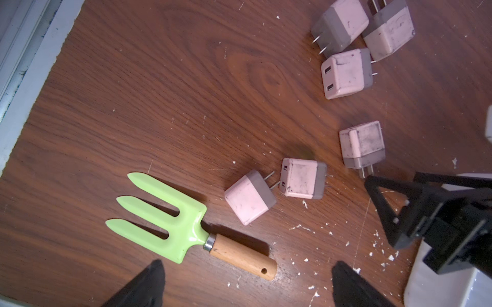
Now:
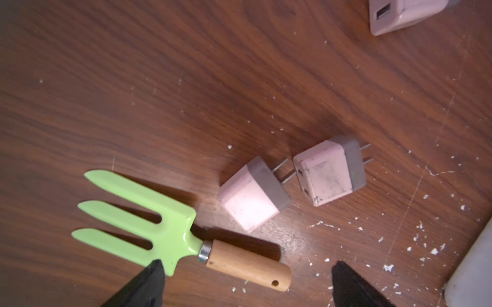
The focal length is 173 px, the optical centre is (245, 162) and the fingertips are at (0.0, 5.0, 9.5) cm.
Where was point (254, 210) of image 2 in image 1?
[250, 206]
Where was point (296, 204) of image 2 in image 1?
[281, 209]
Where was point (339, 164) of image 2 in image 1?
[311, 172]
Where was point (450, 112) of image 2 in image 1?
[385, 150]
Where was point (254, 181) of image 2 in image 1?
[251, 184]
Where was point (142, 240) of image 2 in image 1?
[160, 231]
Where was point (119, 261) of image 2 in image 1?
[137, 249]
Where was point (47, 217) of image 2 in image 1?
[89, 207]
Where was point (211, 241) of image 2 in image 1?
[214, 234]
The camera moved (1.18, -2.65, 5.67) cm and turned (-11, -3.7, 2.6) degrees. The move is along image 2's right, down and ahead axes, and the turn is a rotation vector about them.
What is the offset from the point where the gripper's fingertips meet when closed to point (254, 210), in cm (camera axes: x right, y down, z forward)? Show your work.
In image 1: (250, 206)
Lens distortion: small
Corrected for the turn = (250, 206) rotated by (11, 3.7, -2.6) degrees = (262, 171)
Parallax in y = 171 - 210 = -39 px
Pixels from centre = 171 - 162 = 9 px
Depth = (focal length · move down - pixels from centre · move ahead) / parallax = (173 · (-2.65) - 9 · 5.67) / (-39) = (-458.45 - 51.03) / (-39) = -509.48 / (-39) = 13.1 cm
Right of the camera ≈ 0.6 cm
Down from the camera ≈ 3.4 cm
From the fingertips = (right, down, depth) - fingertips = (0.6, 3.4, 13.1) - (0.0, 5.0, 9.5) = (0.6, -1.6, 3.6) cm
Between the fingers? no
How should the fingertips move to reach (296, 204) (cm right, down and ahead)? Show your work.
In image 1: (281, 209)
Lens distortion: small
Corrected for the turn = (281, 209) rotated by (11, 3.7, -2.6) degrees = (293, 173)
Parallax in y = 173 - 204 = -31 px
Pixels from centre = 173 - 162 = 11 px
Depth = (focal length · move down - pixels from centre · move ahead) / parallax = (173 · (-2.65) - 11 · 5.67) / (-31) = (-458.45 - 62.37) / (-31) = -520.82 / (-31) = 16.8 cm
Right of the camera ≈ 4.9 cm
Down from the camera ≈ 3.8 cm
From the fingertips = (right, down, depth) - fingertips = (4.9, 3.8, 16.8) - (0.0, 5.0, 9.5) = (4.9, -1.2, 7.3) cm
Between the fingers? no
